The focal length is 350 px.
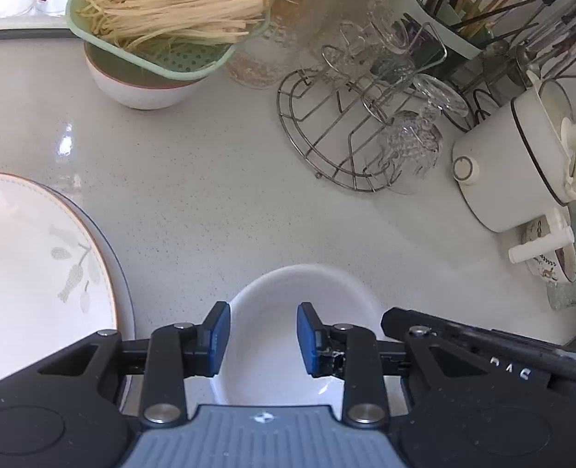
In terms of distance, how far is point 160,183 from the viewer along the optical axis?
10.31 inches

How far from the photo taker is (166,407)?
0.198 ft

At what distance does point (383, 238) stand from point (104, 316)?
0.275m

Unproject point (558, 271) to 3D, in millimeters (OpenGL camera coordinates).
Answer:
(442, -62, -434)

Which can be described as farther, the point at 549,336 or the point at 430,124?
the point at 549,336

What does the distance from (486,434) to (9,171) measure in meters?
0.310

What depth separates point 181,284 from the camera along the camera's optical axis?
24.4 cm

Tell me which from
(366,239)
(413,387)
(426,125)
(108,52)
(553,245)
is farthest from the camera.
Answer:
(553,245)

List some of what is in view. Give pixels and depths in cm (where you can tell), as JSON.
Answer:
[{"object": "blue-rimmed plate", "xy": [118, 263], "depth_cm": 19.0}, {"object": "pale counter", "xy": [183, 198], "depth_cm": 26.7}, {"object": "white pot", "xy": [511, 156], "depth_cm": 37.0}, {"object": "large floral plate", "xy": [3, 273], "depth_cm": 16.7}, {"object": "utensil holder", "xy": [450, 0], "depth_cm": 33.1}, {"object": "plain white bowl", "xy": [293, 304]}]

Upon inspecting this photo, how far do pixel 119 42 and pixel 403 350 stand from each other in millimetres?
253

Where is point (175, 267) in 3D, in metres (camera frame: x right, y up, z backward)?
(-0.082, -0.025, -0.246)

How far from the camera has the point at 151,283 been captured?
0.233m

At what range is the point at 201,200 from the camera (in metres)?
0.273

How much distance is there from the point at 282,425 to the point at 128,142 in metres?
0.266

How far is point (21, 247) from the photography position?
17.0 cm

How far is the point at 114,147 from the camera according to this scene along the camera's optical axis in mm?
253

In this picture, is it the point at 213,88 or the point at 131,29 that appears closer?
the point at 131,29

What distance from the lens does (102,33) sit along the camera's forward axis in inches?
7.61
